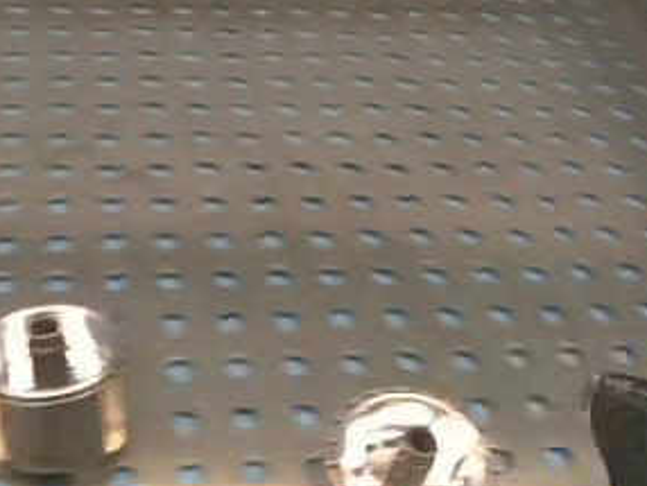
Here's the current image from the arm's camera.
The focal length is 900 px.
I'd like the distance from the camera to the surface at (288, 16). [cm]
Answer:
About 36.5 centimeters.
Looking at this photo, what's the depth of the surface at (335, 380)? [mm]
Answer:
Around 240 millimeters.
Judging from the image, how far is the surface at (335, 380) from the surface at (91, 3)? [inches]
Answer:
~7.7 inches
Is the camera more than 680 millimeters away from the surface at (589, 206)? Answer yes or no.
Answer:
No.
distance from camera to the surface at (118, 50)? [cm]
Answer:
32.9 centimeters.
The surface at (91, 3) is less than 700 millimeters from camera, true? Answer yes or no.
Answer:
Yes.
